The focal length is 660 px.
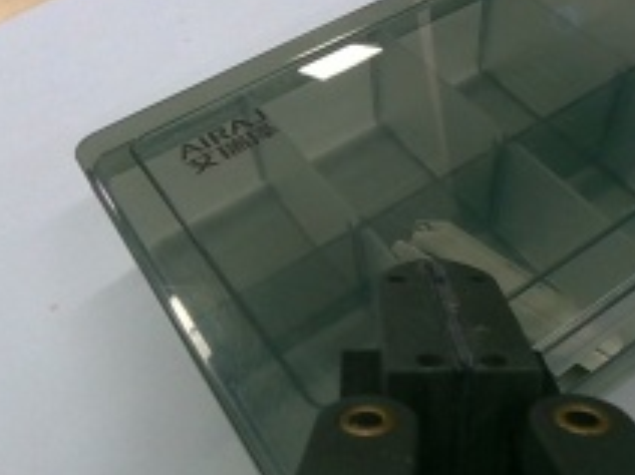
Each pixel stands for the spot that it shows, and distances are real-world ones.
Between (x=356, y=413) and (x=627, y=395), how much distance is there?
0.436ft

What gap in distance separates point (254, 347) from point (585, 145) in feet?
0.393

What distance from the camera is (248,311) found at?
0.155 metres

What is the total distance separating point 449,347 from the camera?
0.077 metres

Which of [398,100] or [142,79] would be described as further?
[142,79]

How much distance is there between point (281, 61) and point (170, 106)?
36mm

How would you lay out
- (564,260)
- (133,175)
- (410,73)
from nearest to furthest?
1. (564,260)
2. (133,175)
3. (410,73)

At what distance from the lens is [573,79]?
0.192 meters

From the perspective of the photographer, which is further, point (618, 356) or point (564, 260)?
point (564, 260)

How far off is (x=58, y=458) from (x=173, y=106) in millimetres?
104

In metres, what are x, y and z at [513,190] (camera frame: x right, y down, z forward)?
(0.053, -0.013, 0.174)

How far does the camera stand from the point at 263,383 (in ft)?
0.458

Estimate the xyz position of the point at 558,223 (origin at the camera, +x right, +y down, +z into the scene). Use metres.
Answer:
(0.062, -0.003, 0.164)

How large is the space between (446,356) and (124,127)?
146 millimetres

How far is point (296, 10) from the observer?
0.295 meters

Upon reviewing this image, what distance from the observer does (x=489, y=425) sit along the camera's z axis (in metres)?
0.072

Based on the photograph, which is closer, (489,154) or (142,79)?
(489,154)

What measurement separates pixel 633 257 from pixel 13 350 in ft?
0.585

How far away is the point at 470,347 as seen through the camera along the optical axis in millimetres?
77

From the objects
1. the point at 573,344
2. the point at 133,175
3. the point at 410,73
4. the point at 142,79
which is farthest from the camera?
the point at 142,79

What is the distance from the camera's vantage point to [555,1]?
0.694 ft

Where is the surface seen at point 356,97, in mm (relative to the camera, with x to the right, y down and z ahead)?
(14, -47, 222)

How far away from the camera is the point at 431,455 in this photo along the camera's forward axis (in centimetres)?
7.3
